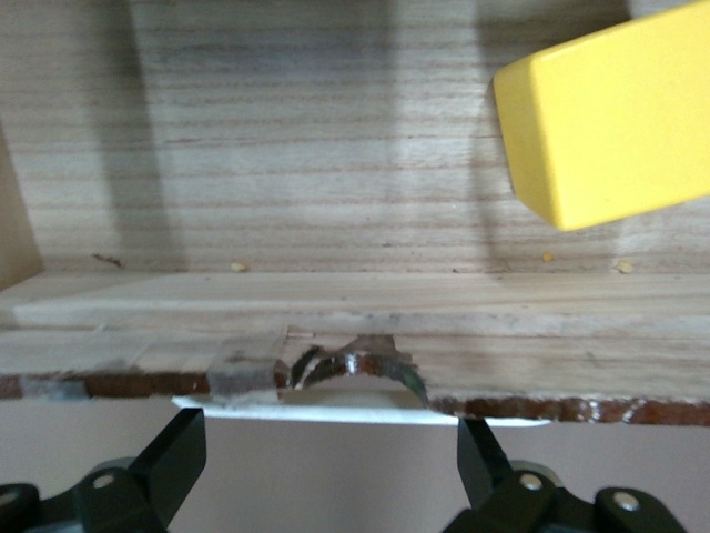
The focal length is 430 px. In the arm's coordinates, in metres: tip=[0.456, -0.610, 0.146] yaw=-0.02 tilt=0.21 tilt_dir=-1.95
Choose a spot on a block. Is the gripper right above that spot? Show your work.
Block: at (605, 110)
Spot straight below the gripper: (342, 382)
Error right in the image ≈ 0.078 m
Error up in the image ≈ 0.114 m
Image right, in the arm's axes = (cos(yaw), sin(yaw)) = (cos(-0.02), sin(-0.02)) = (1.000, -0.020)
Image up, in the arm's axes = (-sin(yaw), cos(yaw)) = (0.020, 1.000)
Move = error right * image right + error up * image up = 0.078 * (1.000, -0.020) + 0.114 * (0.020, 1.000) = (0.080, 0.112) m
Target = tip + move = (0.456, -0.610) + (0.080, 0.112) = (0.536, -0.498) m
Distance to move = sqrt(0.080^2 + 0.112^2) = 0.138 m
Lined up (within 0.02 m)? 0.138 >= 0.02, so no
